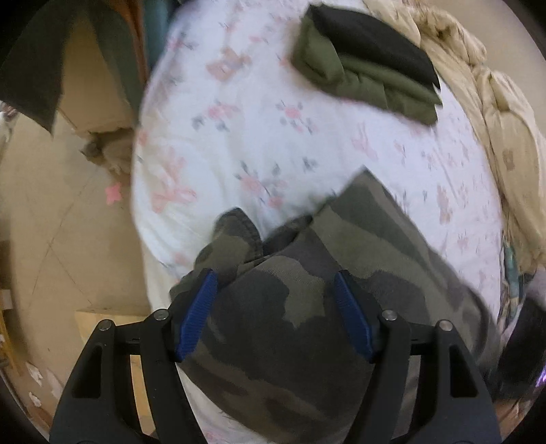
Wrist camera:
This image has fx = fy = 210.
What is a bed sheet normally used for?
Covering a mattress

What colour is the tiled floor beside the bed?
The tiled floor is beige-tan.

What's the distance between the spot located at (307, 307) and the white floral-print bed sheet located at (273, 137)? Roughly is fine.
approx. 172 mm

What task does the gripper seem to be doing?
It seems to be handling or folding a piece of dark cloth on a bed.

please estimate depth for the white floral-print bed sheet located at (273, 137)
Roughly is fine.
approx. 212 mm

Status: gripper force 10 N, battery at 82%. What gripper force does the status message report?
The reported gripper force is 10 N.

